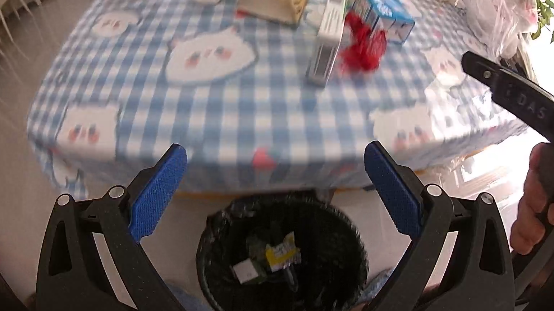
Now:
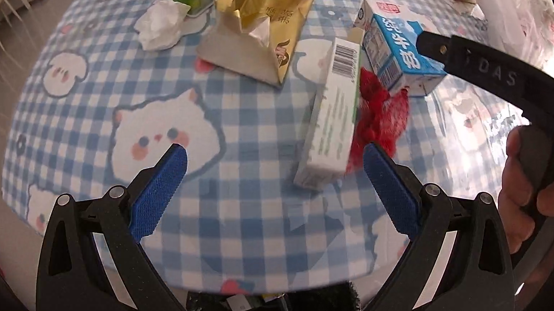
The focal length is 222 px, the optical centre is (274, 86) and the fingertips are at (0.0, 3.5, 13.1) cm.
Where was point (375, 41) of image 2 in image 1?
[361, 3]
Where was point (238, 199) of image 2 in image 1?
[268, 87]
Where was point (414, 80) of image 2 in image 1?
[390, 26]
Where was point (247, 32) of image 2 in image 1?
out of view
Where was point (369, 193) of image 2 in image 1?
[364, 93]
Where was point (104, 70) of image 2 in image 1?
[157, 17]
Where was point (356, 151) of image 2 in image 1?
[348, 61]
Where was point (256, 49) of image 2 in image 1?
[281, 0]
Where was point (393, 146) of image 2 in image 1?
[376, 63]
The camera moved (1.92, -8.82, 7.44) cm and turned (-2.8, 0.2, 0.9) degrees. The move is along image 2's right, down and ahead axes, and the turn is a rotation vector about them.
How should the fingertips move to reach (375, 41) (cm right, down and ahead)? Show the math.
In image 1: (361, 3)
Lens distortion: too large to triangulate
Depth by eye ≈ 20.0 cm
Right of the camera ≈ 10.0 cm
Down from the camera ≈ -4.4 cm
Offset = (right, down, depth) − fingertips = (10.0, -4.4, 20.0) − (0.0, 3.5, 13.1) = (10.0, -7.9, 6.9) cm
Is that point where the fingertips would close? no
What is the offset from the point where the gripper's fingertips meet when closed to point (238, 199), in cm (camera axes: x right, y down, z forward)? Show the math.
In image 1: (268, 87)
Lens distortion: too large to triangulate
Depth by eye ≈ 14.0 cm
Right of the camera ≈ -2.6 cm
Down from the camera ≈ 8.0 cm
Offset = (right, down, depth) − fingertips = (-2.6, 8.0, 14.0) − (0.0, 3.5, 13.1) = (-2.6, 4.5, 0.9) cm
Is that point where the fingertips would close? no
